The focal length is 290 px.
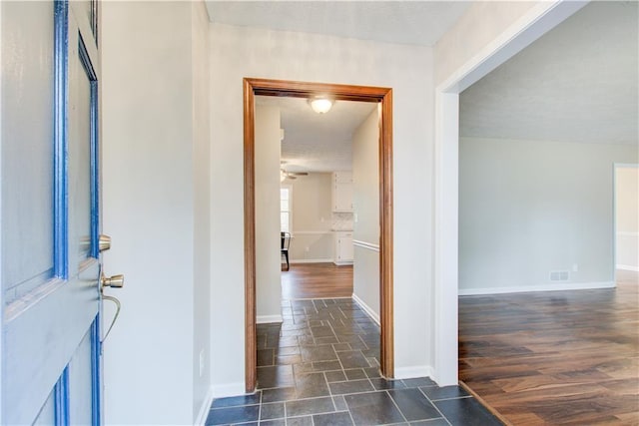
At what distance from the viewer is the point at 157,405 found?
1.50m

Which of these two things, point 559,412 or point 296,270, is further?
point 296,270

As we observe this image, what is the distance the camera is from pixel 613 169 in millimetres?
4973

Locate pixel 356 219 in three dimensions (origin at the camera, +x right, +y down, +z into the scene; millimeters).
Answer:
(532, 99, 4152)

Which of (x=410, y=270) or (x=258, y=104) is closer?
(x=410, y=270)

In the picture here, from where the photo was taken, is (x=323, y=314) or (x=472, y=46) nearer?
(x=472, y=46)

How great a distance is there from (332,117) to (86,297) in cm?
324

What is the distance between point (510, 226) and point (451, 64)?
145 inches

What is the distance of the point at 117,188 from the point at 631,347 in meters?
4.33

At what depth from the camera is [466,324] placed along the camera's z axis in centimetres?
329

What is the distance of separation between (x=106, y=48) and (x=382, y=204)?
6.06 ft

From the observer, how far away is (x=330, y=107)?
311 centimetres

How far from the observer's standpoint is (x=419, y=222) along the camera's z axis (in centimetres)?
220

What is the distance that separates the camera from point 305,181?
26.7 ft

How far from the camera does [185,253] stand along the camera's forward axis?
4.91 feet

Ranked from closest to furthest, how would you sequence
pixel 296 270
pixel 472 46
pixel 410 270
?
pixel 472 46 → pixel 410 270 → pixel 296 270

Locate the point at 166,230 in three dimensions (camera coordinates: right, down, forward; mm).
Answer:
(-775, 91, 1479)

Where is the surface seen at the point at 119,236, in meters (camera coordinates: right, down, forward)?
(-0.99, 0.12, 1.44)

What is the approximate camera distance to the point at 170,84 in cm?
147

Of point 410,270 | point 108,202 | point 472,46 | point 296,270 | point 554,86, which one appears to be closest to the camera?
point 108,202

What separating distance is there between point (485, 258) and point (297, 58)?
4.19 meters

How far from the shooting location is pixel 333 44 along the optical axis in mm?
2082

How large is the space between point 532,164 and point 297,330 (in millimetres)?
4515
